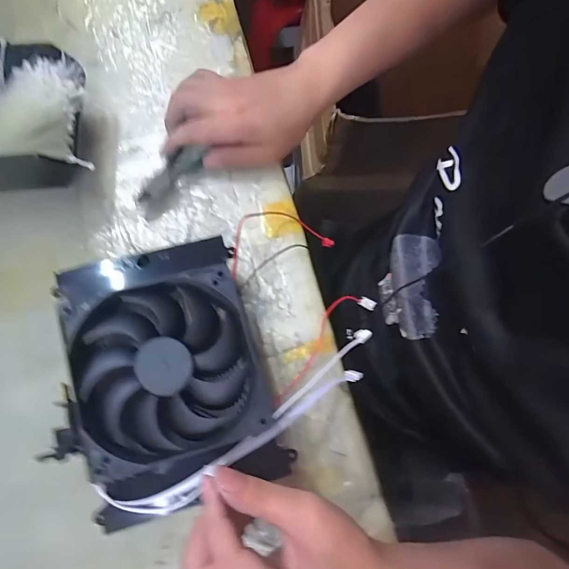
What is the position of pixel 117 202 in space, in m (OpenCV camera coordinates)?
(-0.168, -0.079, 0.349)

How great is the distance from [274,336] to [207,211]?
0.14 m

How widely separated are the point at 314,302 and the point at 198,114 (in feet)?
0.66

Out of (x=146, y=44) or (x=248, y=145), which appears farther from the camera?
(x=146, y=44)

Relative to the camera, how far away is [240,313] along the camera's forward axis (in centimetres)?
24.8

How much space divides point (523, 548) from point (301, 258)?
11.83 inches

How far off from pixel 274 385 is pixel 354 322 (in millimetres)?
127

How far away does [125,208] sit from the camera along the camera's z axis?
34.5cm

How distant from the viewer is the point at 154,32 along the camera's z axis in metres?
0.42

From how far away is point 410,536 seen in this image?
42.7 cm

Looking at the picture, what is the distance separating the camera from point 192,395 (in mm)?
228

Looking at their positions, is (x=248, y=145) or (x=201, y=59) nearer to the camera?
(x=248, y=145)

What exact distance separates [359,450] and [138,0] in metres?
0.53

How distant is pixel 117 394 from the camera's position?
218mm

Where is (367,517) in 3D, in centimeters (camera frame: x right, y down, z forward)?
(6.7, 19.3, 27.8)

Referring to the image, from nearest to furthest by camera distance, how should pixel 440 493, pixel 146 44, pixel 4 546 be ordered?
pixel 4 546 → pixel 146 44 → pixel 440 493

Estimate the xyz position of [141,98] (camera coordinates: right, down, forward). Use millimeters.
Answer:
(-158, -197, 394)

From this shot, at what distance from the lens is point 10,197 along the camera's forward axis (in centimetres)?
34.8

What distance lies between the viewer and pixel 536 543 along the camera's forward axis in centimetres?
29.5

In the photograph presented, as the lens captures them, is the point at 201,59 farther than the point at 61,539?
Yes

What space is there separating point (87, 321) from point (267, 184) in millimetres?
220

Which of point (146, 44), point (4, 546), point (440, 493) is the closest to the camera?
point (4, 546)

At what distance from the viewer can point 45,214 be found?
34.4 centimetres
